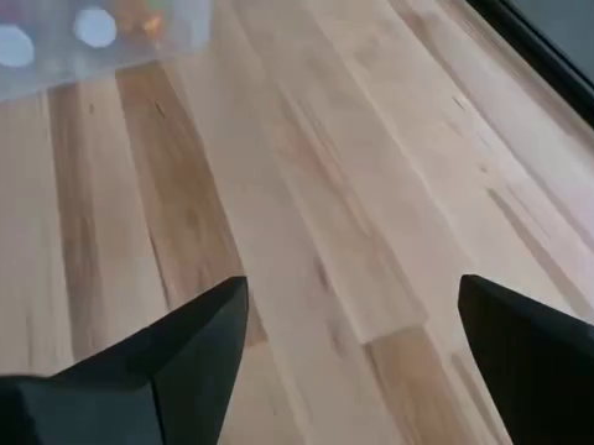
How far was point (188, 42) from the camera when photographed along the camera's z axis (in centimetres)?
31.6

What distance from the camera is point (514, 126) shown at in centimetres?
31.8

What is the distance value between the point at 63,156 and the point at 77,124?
0.092 ft

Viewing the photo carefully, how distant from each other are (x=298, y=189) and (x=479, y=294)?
0.178 meters

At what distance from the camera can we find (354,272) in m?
0.231

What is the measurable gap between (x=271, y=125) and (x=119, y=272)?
0.464ft

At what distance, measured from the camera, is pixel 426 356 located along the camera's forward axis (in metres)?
0.208

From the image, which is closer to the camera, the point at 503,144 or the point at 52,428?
the point at 52,428

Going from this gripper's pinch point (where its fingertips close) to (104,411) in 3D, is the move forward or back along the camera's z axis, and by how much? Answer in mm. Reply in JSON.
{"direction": "back", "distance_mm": 59}

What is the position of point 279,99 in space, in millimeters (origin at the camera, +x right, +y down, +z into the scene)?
(-13, -93, 303)

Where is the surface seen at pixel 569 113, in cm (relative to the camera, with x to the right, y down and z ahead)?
(24.1, -9.7, 33.7)

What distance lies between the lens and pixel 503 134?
31.2cm

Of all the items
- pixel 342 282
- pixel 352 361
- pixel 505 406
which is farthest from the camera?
pixel 342 282

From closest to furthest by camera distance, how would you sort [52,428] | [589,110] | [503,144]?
[52,428], [503,144], [589,110]

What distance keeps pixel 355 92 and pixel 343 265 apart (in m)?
0.156

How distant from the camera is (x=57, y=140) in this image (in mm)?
259

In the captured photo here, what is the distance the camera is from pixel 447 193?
27.2cm

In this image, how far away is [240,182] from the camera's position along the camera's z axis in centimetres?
25.8

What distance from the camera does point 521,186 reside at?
28.3 cm

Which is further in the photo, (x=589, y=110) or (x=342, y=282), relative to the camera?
(x=589, y=110)

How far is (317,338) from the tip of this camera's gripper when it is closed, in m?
0.109

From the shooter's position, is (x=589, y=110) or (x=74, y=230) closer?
(x=74, y=230)

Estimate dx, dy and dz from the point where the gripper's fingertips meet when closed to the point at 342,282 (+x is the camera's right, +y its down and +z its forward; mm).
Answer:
(9, 16, 119)

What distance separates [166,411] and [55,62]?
0.922 ft

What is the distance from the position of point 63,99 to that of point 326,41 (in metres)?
0.211

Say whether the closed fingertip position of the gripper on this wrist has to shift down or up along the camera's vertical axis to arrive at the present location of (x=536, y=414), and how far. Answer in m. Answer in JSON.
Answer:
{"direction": "down", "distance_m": 0.018}

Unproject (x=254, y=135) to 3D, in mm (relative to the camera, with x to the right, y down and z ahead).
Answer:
(-29, -61, 281)
